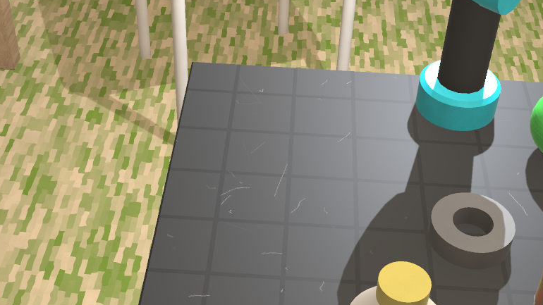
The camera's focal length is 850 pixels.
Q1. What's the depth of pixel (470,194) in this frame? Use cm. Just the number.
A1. 69.0

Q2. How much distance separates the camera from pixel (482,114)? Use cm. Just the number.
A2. 76.7

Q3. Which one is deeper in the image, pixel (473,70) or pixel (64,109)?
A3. pixel (64,109)

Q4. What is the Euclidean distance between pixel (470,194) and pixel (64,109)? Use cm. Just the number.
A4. 150.3

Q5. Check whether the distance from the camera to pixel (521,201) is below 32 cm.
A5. No.

